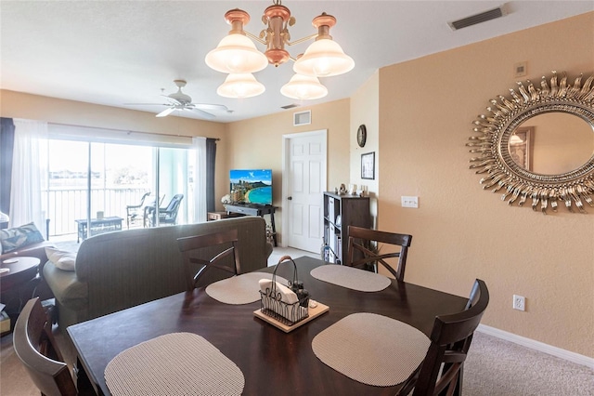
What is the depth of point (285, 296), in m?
1.179
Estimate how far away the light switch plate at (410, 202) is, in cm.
294.7
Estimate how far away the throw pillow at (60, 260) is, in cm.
227.5
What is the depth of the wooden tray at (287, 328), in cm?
118.2
